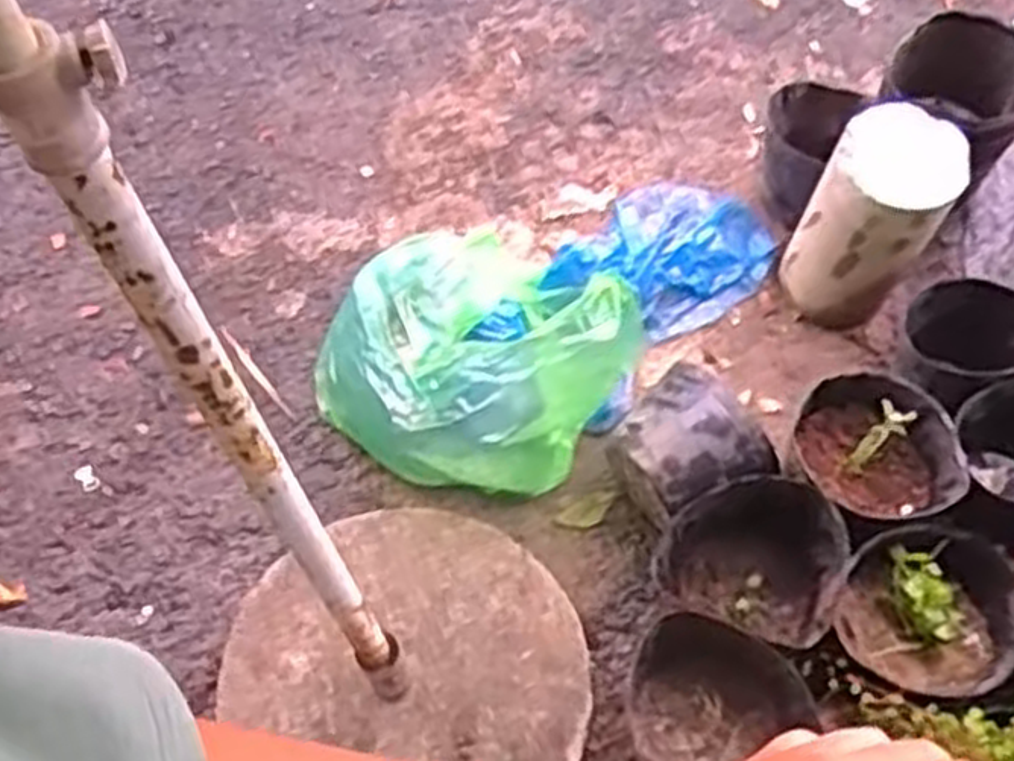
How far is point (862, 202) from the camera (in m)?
1.33
